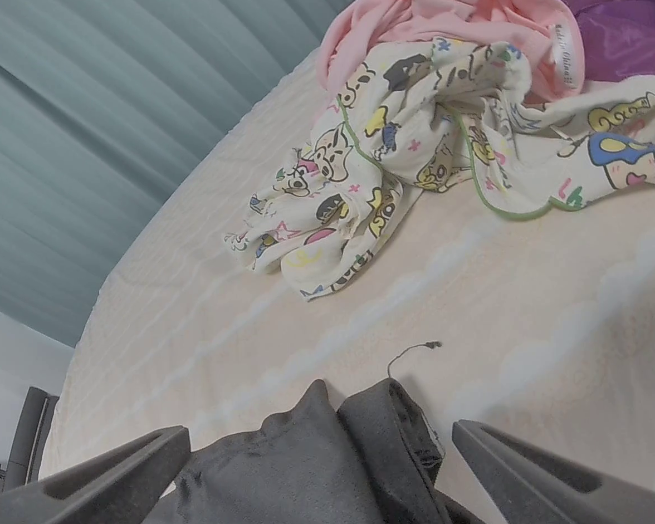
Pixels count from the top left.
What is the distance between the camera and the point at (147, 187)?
Roughly 134.9 centimeters
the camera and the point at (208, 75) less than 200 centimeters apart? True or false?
True
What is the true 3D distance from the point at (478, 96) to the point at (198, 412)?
Roughly 32.0 centimeters
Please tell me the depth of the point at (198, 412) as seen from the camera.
Roughly 22.2 centimeters
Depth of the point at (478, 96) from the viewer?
Roughly 15.2 centimeters
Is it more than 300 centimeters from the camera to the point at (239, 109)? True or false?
False
